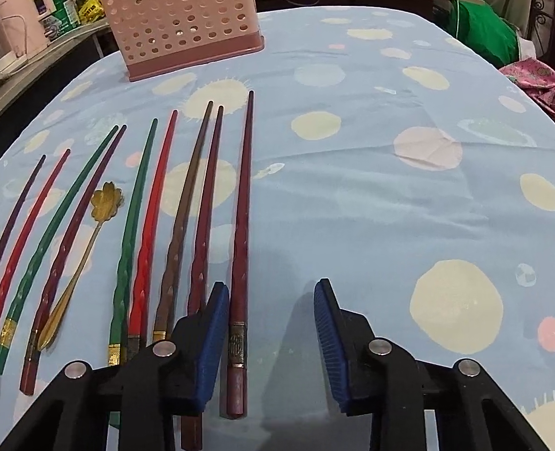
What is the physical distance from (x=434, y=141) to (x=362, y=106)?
62 mm

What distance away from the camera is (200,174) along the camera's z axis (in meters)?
0.190

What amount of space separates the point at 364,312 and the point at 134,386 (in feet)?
0.307

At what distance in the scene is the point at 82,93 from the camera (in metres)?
0.359

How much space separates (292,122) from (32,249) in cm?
22.0

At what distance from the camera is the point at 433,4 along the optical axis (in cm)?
66.1

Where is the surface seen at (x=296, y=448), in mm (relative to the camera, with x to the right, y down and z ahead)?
(7, 83, 90)

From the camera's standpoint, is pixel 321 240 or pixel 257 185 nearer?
pixel 321 240

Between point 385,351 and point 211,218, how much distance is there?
0.388 ft

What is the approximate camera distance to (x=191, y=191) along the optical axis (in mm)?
180

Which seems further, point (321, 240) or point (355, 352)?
point (321, 240)

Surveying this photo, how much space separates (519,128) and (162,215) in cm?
28.0

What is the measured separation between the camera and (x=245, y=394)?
4.16 inches

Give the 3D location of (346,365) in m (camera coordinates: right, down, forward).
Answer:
(0.019, 0.037, 0.073)

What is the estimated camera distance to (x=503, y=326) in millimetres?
103

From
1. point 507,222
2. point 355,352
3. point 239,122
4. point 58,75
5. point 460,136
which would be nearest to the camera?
point 355,352

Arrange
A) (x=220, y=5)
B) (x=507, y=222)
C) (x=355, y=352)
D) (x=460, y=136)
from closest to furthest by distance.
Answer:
(x=355, y=352), (x=507, y=222), (x=460, y=136), (x=220, y=5)

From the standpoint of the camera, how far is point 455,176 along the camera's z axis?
0.159 meters

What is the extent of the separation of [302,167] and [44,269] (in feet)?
0.609

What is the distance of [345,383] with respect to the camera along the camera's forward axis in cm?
6.9

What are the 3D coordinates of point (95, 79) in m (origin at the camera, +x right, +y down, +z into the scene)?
(-0.297, -0.235, 0.388)

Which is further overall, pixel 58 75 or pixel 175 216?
pixel 58 75

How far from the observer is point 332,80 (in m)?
0.244
